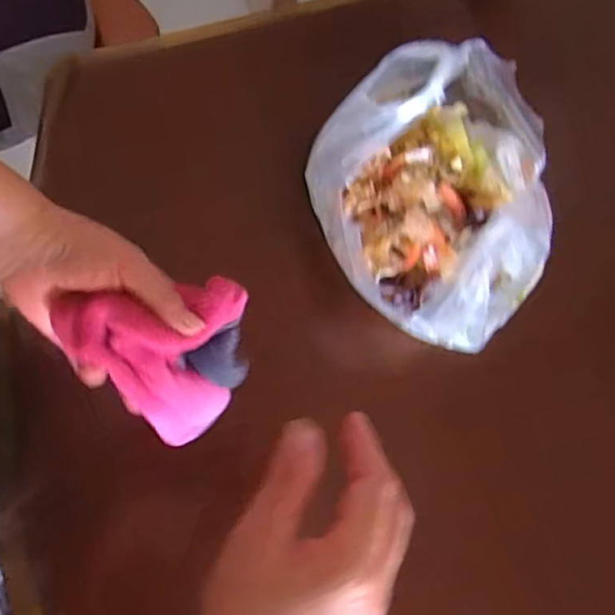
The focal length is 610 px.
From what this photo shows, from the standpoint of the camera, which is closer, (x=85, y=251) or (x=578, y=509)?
(x=85, y=251)

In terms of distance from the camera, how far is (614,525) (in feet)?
1.88

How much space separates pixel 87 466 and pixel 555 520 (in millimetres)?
440

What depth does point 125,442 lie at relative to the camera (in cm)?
60.5

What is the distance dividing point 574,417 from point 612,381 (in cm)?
5.0

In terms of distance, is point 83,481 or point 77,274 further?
point 83,481

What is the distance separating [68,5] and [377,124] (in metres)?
0.74

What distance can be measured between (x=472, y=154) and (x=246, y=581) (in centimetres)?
33.9

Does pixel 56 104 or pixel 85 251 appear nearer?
pixel 85 251

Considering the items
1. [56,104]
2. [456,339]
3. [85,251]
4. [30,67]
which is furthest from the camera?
[30,67]

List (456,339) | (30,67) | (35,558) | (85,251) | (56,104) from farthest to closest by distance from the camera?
(30,67)
(56,104)
(35,558)
(456,339)
(85,251)

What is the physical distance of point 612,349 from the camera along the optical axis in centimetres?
60.7

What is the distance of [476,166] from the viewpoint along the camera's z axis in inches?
18.15

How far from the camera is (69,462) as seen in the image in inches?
22.04

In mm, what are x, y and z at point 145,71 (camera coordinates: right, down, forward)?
(-157, -229, 583)

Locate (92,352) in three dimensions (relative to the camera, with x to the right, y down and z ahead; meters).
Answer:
(-0.128, 0.027, 0.363)

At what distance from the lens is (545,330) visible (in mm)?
617

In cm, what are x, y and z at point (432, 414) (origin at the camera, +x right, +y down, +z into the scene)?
(12.5, 10.7, 61.8)

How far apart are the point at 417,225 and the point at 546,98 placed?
44.6cm

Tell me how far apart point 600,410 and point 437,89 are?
15.06 inches

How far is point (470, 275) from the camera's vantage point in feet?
1.24

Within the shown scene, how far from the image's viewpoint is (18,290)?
1.175ft

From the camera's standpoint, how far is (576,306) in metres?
0.62
